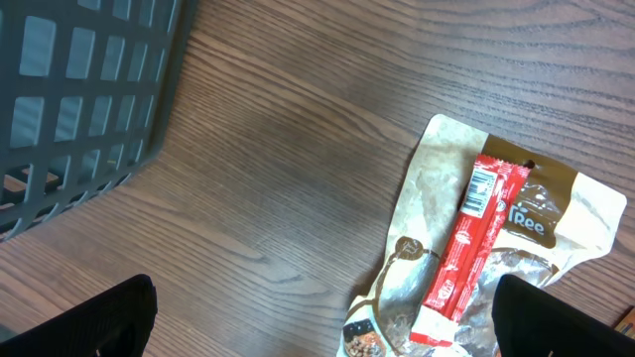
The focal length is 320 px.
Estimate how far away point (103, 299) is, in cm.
7.6
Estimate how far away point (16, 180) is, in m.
0.167
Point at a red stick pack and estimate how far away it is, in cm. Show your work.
Pixel: (499, 177)
Opposite edges: (447, 245), (485, 261)
Size in the image = sqrt((485 - 447)**2 + (261 - 245)**2) = 41 px
Actual size ~ 2.8 cm
Distance = focal length * actual size / size in the image = 320 * 2.8 / 41 = 21.9 cm
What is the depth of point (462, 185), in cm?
23.8
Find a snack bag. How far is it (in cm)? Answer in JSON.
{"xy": [563, 213], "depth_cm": 22.9}
